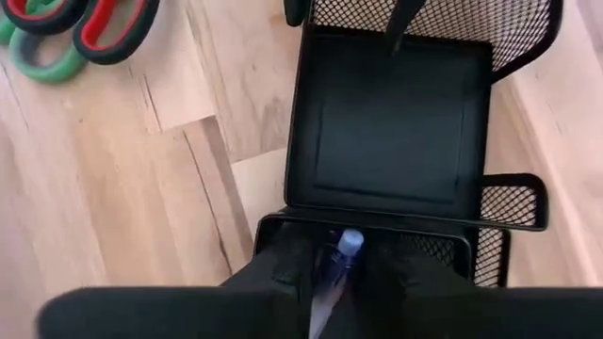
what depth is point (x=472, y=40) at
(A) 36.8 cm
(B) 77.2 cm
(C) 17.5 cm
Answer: (C) 17.5 cm
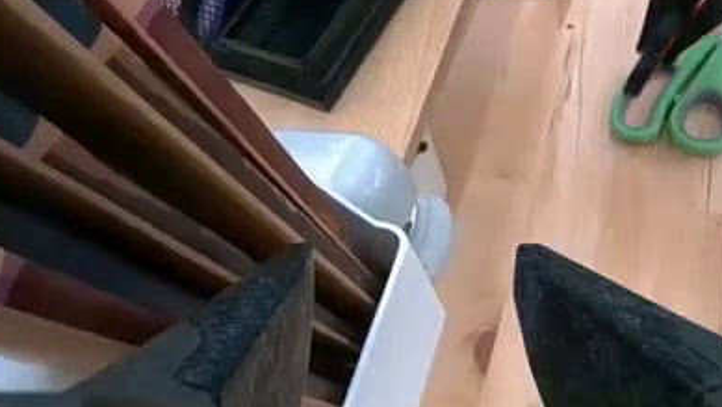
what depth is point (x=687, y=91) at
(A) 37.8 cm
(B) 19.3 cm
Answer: (A) 37.8 cm
